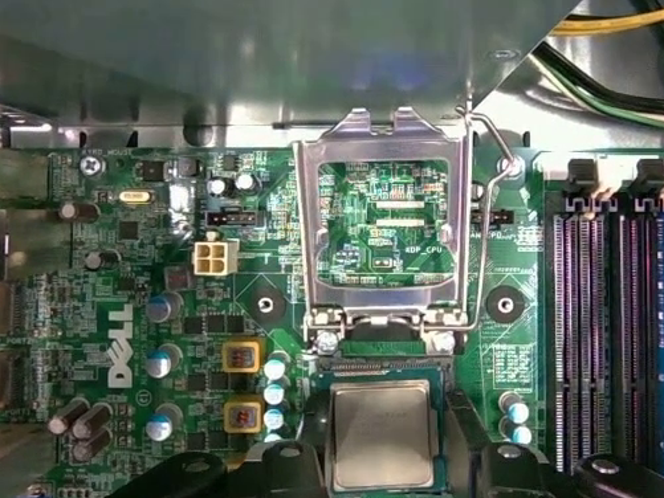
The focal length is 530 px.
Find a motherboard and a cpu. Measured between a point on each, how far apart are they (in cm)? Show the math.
Motherboard: at (135, 278), depth ≈ 16.7 cm
Cpu: at (386, 436), depth ≈ 15.6 cm
Offset across the image ≈ 9.2 cm
Depth offset = 16.7 − 15.6 = 1.1 cm
Straight-line distance = √(offset across the image² + depth offset²) = √(9.2² + 1.1²) = 9.3 cm
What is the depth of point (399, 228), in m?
0.167
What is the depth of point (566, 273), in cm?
16.3
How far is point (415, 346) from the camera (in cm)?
16.5
